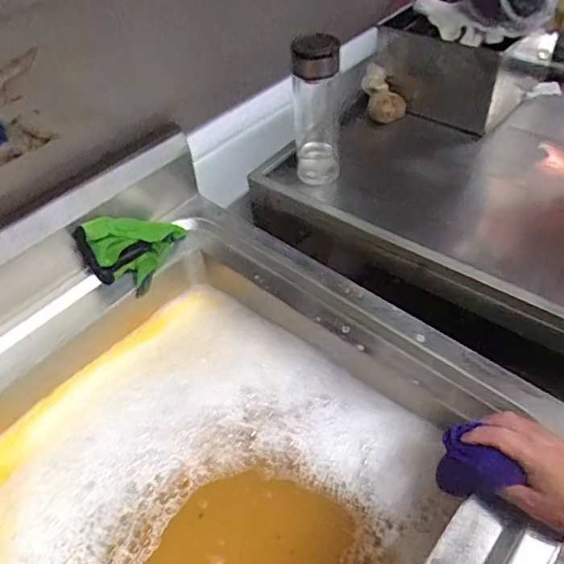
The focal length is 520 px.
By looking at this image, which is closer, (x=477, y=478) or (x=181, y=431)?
(x=477, y=478)

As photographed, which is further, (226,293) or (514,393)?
(226,293)

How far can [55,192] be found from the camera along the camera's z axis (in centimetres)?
73.7

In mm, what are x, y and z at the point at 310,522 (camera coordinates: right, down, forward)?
(34, 284, 616)

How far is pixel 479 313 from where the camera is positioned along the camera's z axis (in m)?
0.661

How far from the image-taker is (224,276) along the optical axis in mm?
797

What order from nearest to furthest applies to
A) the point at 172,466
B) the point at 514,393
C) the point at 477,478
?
1. the point at 477,478
2. the point at 514,393
3. the point at 172,466

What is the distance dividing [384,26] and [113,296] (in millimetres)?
617

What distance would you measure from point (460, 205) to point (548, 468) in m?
0.491

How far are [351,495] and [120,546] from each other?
0.903 ft

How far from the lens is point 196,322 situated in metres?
0.796

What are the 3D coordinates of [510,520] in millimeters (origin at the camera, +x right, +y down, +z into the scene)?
(221, 231, 505)

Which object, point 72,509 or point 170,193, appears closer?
point 72,509

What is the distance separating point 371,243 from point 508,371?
23.8 centimetres

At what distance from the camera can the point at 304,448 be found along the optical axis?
26.29 inches

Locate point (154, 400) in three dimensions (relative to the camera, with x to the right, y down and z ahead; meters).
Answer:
(-0.175, 0.162, 0.715)

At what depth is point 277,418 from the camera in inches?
27.35

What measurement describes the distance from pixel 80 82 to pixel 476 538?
1.003 metres

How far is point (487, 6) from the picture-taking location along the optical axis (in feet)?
2.522

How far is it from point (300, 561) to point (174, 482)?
7.03 inches

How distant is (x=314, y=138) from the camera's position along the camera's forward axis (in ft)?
2.669

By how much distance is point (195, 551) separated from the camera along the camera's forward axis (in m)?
0.604

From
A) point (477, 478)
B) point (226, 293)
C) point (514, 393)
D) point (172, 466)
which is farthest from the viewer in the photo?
point (226, 293)
